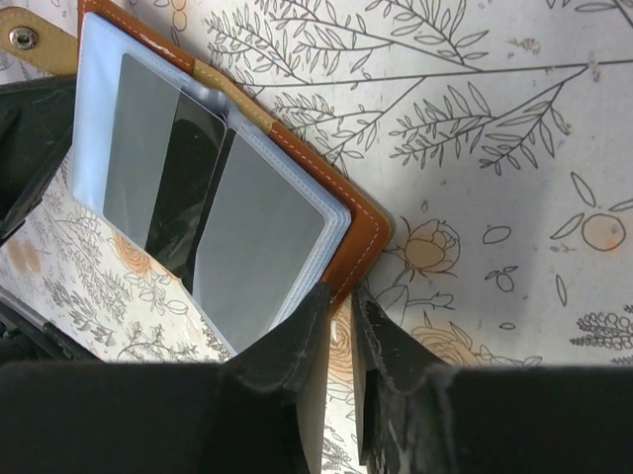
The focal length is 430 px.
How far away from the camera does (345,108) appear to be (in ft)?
0.443

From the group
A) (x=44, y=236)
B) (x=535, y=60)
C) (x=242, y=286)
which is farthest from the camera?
(x=44, y=236)

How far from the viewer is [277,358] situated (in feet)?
0.271

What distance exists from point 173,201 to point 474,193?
123 mm

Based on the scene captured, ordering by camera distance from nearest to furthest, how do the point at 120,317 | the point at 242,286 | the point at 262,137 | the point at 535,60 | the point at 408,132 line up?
the point at 535,60 < the point at 408,132 < the point at 262,137 < the point at 242,286 < the point at 120,317

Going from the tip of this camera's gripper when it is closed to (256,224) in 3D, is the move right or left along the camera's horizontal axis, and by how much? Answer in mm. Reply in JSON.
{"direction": "left", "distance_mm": 30}

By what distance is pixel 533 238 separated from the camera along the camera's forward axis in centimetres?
10.9

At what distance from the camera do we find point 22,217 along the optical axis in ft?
0.712

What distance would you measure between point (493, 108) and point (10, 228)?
0.719ft

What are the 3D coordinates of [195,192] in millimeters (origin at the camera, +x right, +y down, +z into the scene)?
(-48, -18, 174)

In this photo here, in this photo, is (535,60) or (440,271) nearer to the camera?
(535,60)

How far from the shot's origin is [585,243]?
3.99 inches

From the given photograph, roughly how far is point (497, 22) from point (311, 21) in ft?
0.192

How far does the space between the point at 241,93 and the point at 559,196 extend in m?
0.111

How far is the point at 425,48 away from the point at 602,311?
8.2 cm

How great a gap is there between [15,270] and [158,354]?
0.761ft

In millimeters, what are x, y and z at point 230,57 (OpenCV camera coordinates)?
(-31, -66, 161)

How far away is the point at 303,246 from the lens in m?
0.145

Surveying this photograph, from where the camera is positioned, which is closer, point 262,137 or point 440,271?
point 440,271

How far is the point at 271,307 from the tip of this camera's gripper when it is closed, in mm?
31

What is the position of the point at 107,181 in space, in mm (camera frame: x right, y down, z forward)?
(-96, -26, 203)

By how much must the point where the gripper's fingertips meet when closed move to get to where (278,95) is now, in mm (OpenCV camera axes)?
(-21, -70, 2)

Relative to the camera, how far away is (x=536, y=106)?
0.101 m

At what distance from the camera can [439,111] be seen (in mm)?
116

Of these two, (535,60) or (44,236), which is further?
(44,236)

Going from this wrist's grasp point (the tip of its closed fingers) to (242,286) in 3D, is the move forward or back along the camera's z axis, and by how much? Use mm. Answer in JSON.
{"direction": "forward", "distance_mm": 25}

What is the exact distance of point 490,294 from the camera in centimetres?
12.1
